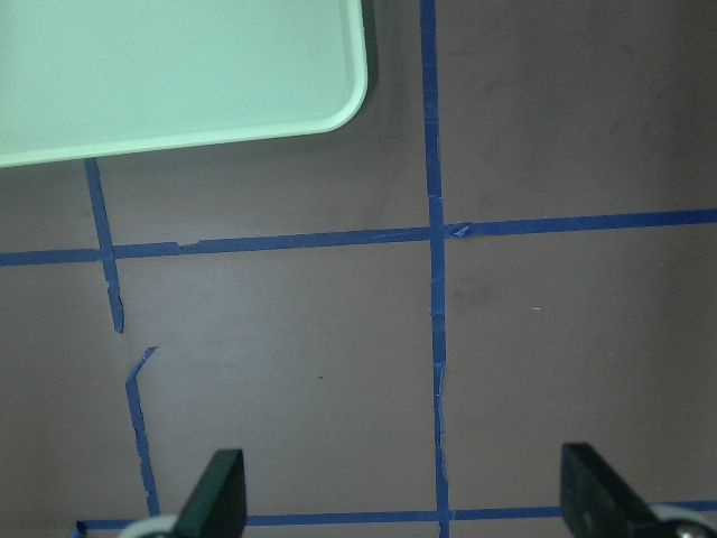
From where the picture was taken, the spot at (497, 119) is about 0.354 m away.
Between the spot at (573, 226) and the spot at (12, 488), the one that lies farther from the camera is the spot at (12, 488).
The distance between the lens and the spot at (549, 385) is 0.403 m.
The z-distance from the camera to the spot at (528, 397) is 0.406 m.
In this image, the depth of the spot at (551, 520) is roughly 0.434 m.
The camera is separated from the spot at (351, 427) by 0.418 m.
